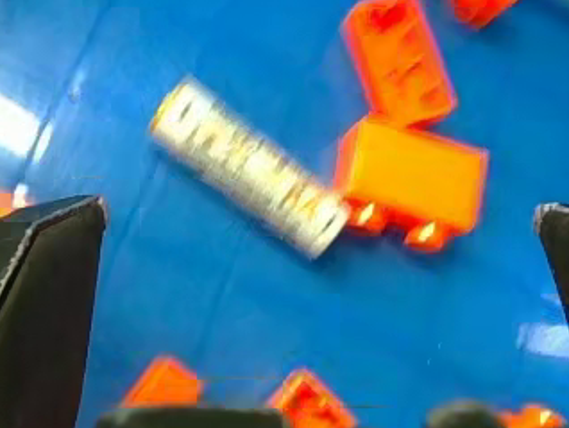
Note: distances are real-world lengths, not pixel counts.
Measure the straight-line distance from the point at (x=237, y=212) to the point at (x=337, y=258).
approximately 1 inch
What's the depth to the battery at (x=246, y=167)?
approximately 6 inches
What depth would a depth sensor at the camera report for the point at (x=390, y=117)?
approximately 7 inches
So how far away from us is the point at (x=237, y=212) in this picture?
approximately 7 inches
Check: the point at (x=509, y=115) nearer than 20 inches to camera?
yes
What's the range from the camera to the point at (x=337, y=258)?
approximately 7 inches
